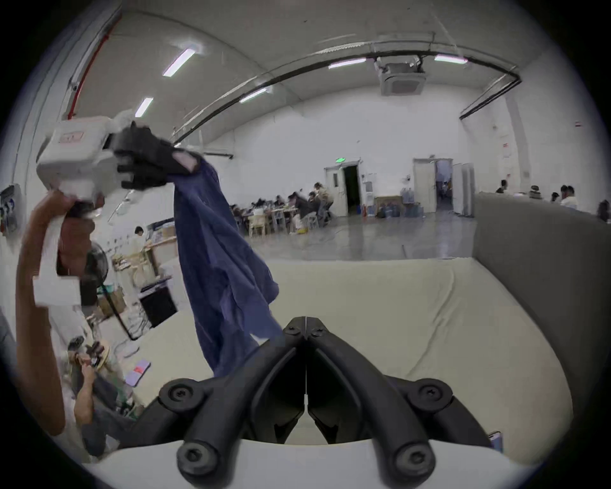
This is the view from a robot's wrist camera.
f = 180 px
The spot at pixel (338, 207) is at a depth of 7268 mm.
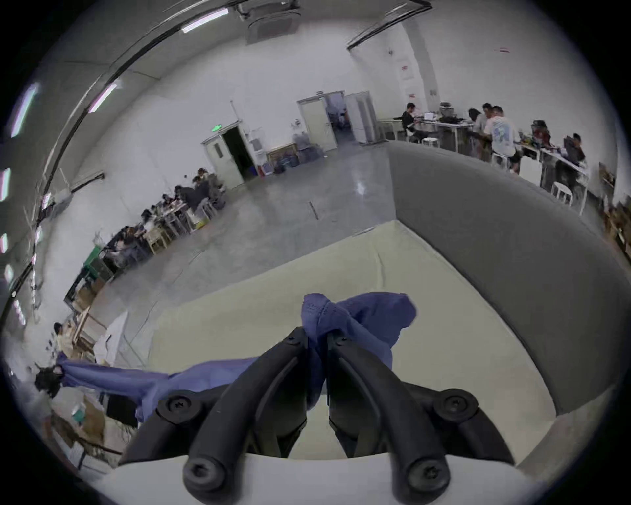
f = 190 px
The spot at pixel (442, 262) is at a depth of 786 mm.
